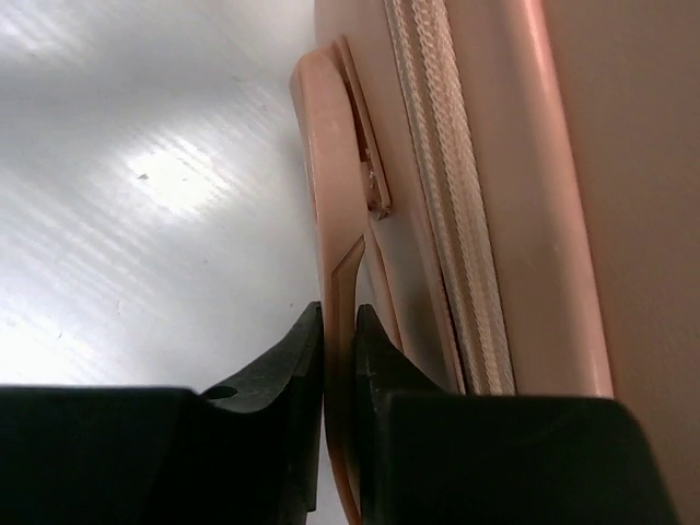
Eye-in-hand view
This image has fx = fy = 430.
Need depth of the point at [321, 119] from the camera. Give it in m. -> The depth is 0.111 m.
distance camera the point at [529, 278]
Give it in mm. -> Roughly 74 mm.
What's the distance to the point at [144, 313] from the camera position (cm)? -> About 17.3 cm from the camera.
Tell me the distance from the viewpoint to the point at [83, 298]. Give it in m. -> Depth: 0.166 m.
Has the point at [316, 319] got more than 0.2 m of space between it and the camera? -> no
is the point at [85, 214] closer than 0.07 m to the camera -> no
